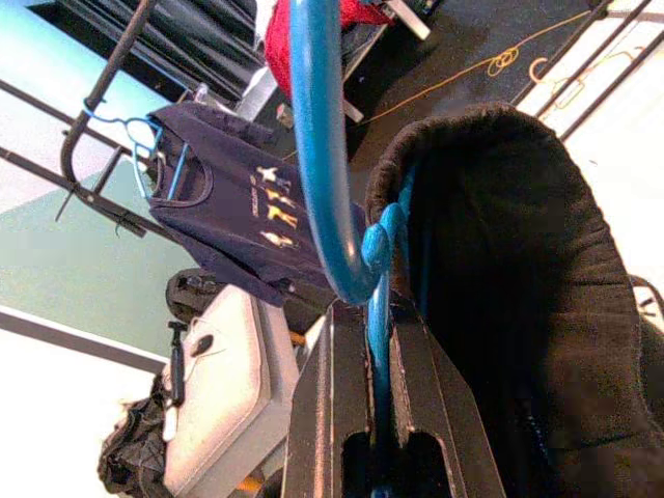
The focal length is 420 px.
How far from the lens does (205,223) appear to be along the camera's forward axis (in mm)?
741

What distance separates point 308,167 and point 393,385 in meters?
0.043

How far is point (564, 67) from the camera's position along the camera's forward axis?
1.130m

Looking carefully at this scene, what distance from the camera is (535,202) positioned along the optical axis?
0.130 m

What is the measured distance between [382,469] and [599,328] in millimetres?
87

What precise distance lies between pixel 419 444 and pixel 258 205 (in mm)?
761

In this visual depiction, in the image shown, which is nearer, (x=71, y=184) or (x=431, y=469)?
(x=431, y=469)

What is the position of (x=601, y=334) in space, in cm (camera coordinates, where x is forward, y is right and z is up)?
(12.2, 7.8, -2.6)

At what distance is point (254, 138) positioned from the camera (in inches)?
31.54

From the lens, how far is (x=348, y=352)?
7.7cm

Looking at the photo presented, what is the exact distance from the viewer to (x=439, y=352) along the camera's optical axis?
0.077 metres

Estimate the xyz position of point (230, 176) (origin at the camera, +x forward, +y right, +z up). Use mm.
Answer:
(778, -183, 122)

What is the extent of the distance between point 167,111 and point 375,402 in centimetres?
77.8

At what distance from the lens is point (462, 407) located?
0.225 ft

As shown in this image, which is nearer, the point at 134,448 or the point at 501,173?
the point at 501,173

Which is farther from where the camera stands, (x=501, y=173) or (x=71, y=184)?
(x=71, y=184)

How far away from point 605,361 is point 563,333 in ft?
0.043

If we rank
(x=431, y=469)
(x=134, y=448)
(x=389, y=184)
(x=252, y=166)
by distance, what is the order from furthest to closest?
(x=134, y=448), (x=252, y=166), (x=389, y=184), (x=431, y=469)

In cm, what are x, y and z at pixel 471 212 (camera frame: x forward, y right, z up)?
(14.0, 4.6, 1.0)

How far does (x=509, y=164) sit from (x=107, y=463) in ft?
4.223

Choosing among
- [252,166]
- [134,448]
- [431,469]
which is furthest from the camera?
[134,448]

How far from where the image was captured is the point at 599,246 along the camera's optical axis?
126 mm

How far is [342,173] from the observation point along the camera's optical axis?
5.3cm
